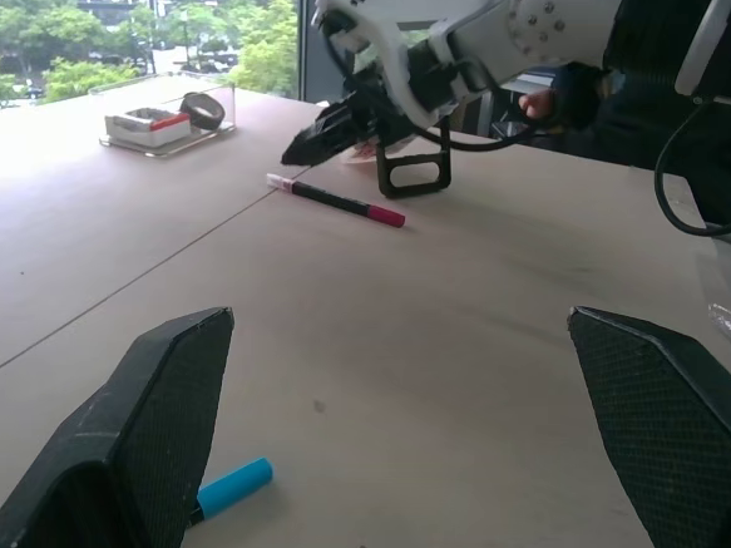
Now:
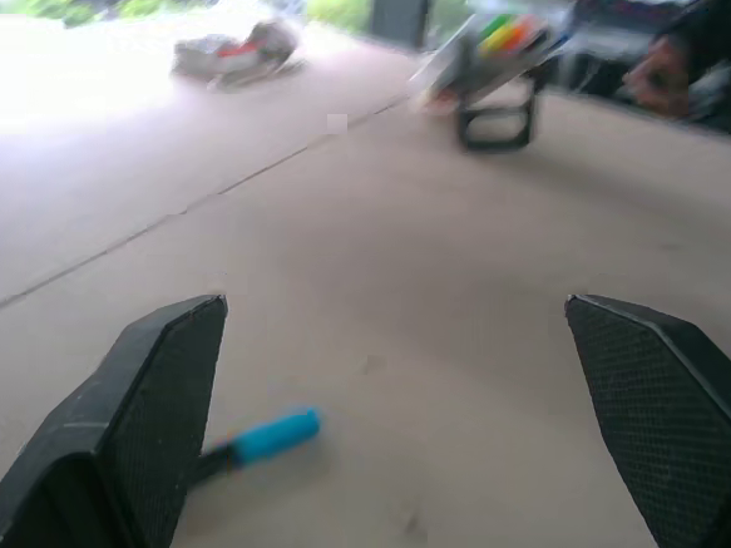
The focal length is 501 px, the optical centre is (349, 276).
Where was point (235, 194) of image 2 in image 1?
[177, 261]
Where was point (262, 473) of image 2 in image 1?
[223, 523]
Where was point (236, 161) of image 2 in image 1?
[176, 228]
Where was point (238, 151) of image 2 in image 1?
[178, 218]
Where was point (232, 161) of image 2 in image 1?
[172, 228]
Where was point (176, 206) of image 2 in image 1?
[121, 278]
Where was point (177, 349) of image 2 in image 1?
on the gripper
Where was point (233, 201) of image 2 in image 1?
[176, 267]
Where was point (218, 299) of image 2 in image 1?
on the gripper
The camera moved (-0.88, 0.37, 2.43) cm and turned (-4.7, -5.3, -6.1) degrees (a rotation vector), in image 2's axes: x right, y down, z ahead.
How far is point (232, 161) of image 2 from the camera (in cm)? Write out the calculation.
Same point in image 1: (172, 228)
Lens distortion: small
Corrected for the turn = (172, 228) rotated by (4.7, 5.3, 6.1) degrees = (229, 172)
Parallax in y = 172 - 161 = 11 px
Pixels from centre = 172 - 276 = -104 px
Depth = (focal length * move down - pixels from centre * move ahead) / parallax = (501 * 0.37 - (-104) * 2.43) / 11 = (185.37 - (-252.72)) / 11 = 438.09 / 11 = 39.8 cm
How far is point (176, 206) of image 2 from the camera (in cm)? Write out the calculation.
Same point in image 1: (121, 278)
Lens distortion: small
Corrected for the turn = (121, 278) rotated by (4.7, 5.3, 6.1) degrees = (177, 216)
Parallax in y = 216 - 206 = 10 px
Pixels from centre = 216 - 276 = -60 px
Depth = (focal length * move down - pixels from centre * move ahead) / parallax = (501 * 0.37 - (-60) * 2.43) / 10 = (185.37 - (-145.8)) / 10 = 331.17 / 10 = 33.1 cm
